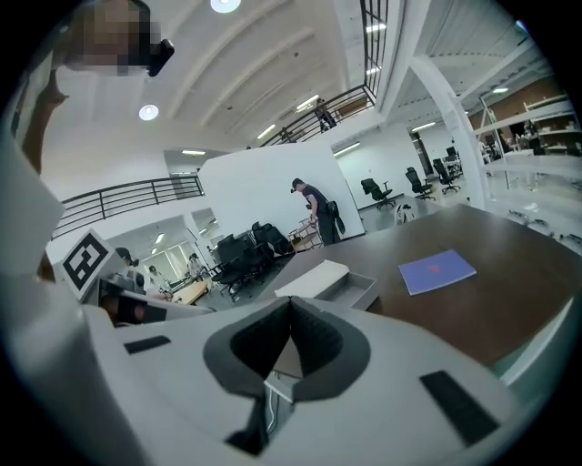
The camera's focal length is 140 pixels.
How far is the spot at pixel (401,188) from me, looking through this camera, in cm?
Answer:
404.9 centimeters.
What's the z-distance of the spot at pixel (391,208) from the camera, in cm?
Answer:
353.9 centimeters.
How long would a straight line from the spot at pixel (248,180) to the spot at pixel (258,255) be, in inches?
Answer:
73.9 inches.
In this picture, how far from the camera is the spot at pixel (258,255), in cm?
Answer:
296.1 centimeters.
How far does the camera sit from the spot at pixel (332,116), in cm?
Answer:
358.8 centimeters.
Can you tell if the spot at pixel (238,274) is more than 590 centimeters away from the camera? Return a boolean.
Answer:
False
